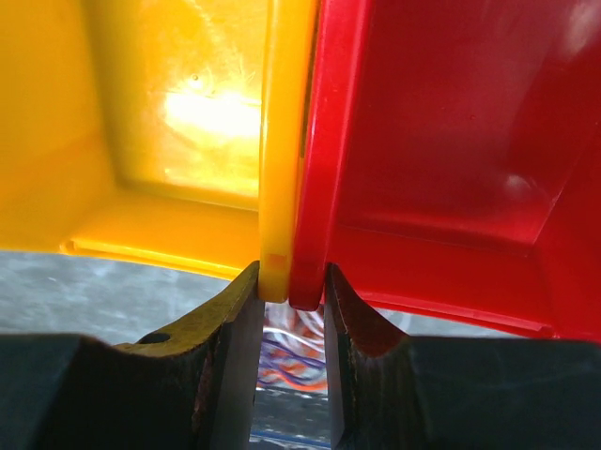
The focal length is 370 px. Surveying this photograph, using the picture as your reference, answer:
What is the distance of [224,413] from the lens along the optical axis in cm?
7.5

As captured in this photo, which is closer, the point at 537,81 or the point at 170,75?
the point at 537,81

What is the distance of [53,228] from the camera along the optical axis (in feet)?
0.52

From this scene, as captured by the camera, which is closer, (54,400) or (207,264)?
(54,400)

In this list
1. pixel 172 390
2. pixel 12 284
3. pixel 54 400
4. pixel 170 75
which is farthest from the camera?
pixel 12 284

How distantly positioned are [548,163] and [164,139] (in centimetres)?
17.9

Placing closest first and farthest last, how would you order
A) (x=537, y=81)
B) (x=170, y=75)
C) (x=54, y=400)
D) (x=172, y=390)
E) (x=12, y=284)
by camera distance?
(x=54, y=400)
(x=172, y=390)
(x=537, y=81)
(x=170, y=75)
(x=12, y=284)

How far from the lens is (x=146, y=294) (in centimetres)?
24.5

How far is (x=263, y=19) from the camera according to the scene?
0.486 feet

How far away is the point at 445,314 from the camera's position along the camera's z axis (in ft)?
0.54

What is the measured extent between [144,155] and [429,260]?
151 millimetres

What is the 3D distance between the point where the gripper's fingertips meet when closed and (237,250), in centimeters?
4.4

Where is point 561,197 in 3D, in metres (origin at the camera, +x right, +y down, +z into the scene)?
(0.114, -0.012, 0.165)

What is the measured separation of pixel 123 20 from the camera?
157 millimetres

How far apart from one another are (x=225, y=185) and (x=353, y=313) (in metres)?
0.12

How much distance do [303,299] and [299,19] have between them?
8.3 cm

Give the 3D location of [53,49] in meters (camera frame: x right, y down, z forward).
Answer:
(-0.108, -0.074, 0.155)

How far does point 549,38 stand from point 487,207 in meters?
0.07

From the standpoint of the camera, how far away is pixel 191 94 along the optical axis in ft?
0.56

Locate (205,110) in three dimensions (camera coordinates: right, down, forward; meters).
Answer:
(-0.048, -0.053, 0.172)

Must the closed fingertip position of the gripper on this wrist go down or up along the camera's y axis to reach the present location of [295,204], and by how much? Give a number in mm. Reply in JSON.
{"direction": "up", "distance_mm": 24}

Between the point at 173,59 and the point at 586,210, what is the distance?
0.621ft

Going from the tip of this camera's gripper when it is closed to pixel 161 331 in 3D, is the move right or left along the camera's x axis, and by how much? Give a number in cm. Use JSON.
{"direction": "left", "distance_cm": 2.6}

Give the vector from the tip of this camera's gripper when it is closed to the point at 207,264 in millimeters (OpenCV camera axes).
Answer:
(-42, 1, 25)

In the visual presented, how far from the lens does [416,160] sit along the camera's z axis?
171mm

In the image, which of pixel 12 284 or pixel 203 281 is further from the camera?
pixel 12 284

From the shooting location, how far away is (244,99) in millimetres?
167
